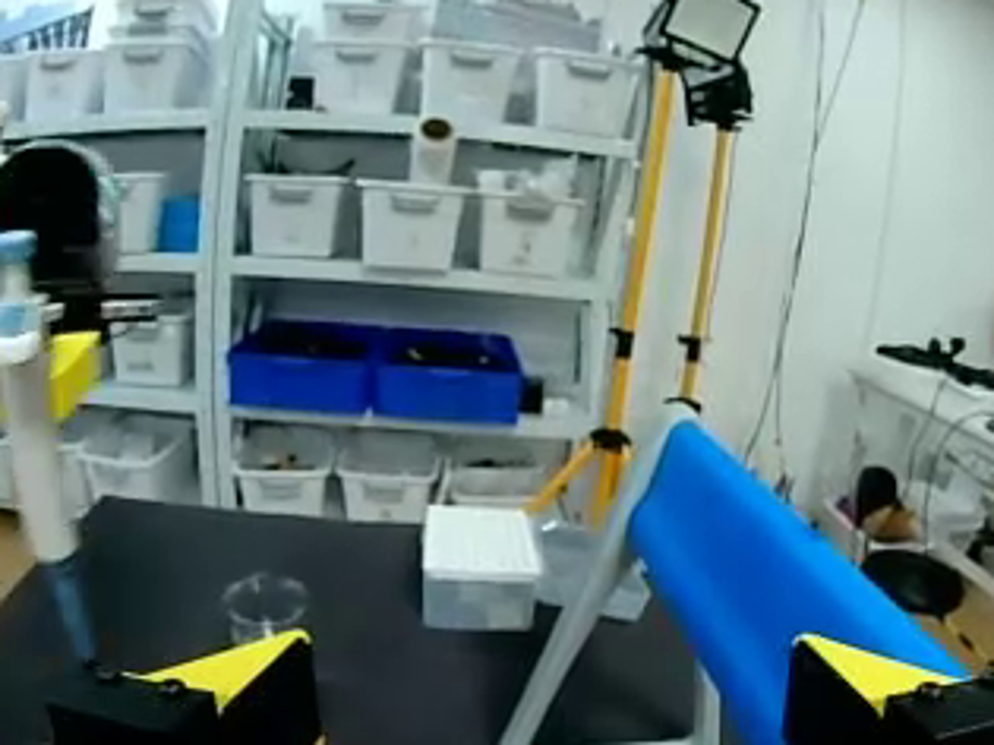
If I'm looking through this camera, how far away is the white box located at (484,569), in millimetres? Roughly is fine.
569 millimetres.
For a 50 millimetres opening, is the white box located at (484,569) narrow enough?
No.
